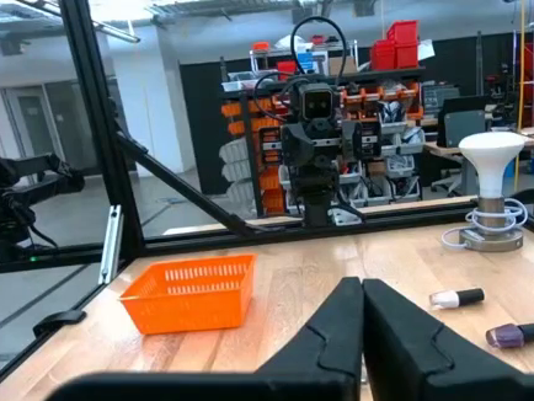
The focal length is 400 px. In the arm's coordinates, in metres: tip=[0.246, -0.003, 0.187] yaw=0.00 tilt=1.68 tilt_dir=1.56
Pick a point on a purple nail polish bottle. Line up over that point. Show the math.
Purple nail polish bottle: pixel (510, 336)
Where the gripper would land: below the picture
Gap right in the picture ≈ 0.153 m
Gap up in the picture ≈ 0.240 m
Picture right, in the arm's axes = (cos(yaw), sin(yaw)) = (cos(0.00), sin(0.00)) = (1.000, 0.000)
Picture up, in the arm's axes = (-sin(yaw), cos(yaw)) = (0.000, 1.000)
Move = gap right × picture right + gap up × picture up = 0.153 × (1.000, 0.000) + 0.240 × (0.000, 1.000) = (0.153, 0.240) m
Goal = tip + move = (0.246, -0.003) + (0.153, 0.240) = (0.399, 0.237) m
Distance to move = √(0.153² + 0.240²) = 0.285 m
Lined up to begin with (within 0.02 m)? 0.285 ≥ 0.02, so no
